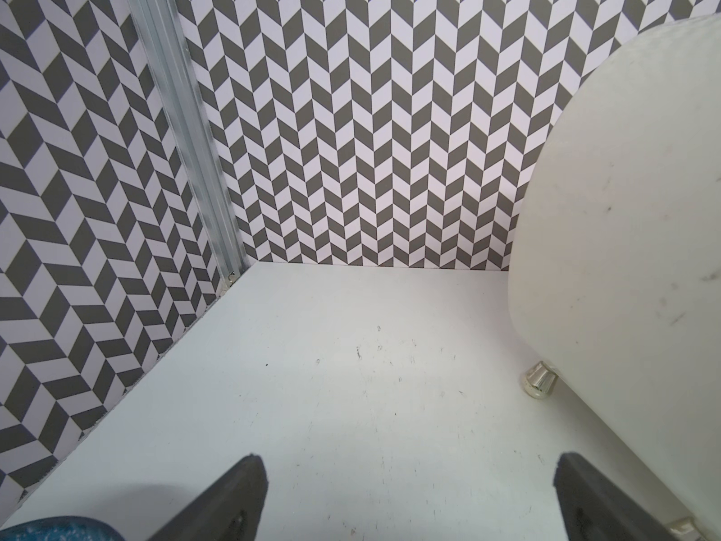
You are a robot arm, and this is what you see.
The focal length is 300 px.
(1) Find the distance between the point at <192, 499> and the camera. Measure in metres. Format: JSON
Solution: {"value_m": 0.077}
(2) Find the distance between the point at <663, 99> and the camera. Measure in metres. Format: JSON
Solution: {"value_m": 0.122}
(3) Find the distance between the point at <190, 247> and the camera. Measure in metres. Format: JSON
Solution: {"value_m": 0.463}
(4) Find the distance between the point at <197, 472> and the camera. Measure in metres. Format: JSON
Solution: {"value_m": 0.231}
